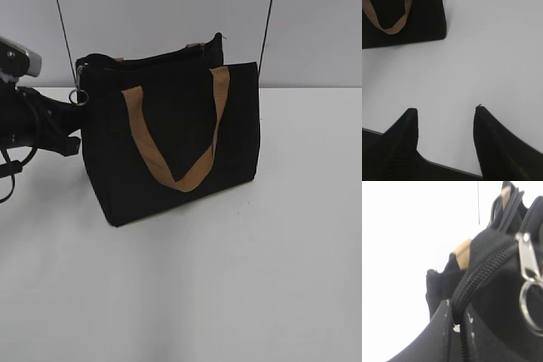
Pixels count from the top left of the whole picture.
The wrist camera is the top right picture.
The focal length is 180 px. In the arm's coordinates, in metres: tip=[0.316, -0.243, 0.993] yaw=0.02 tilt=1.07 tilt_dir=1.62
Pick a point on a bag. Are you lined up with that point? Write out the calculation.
Bag: at (421, 19)
Spot straight below the gripper: (451, 175)
Offset right in the image ≈ -0.055 m
Offset up in the image ≈ 0.297 m
Image right, in the arm's axes = (cos(yaw), sin(yaw)) = (cos(0.02), sin(0.02)) = (1.000, 0.020)
Image up, in the arm's axes = (-sin(yaw), cos(yaw)) = (-0.020, 1.000)
Move = offset right × image right + offset up × image up = -0.055 × (1.000, 0.020) + 0.297 × (-0.020, 1.000) = (-0.061, 0.296) m
New position = tip + move = (0.316, -0.243) + (-0.061, 0.296) = (0.255, 0.053) m
Length of the move = √((-0.061)² + 0.296²) = 0.302 m
Lined up (within 0.02 m)? 0.302 ≥ 0.02, so no
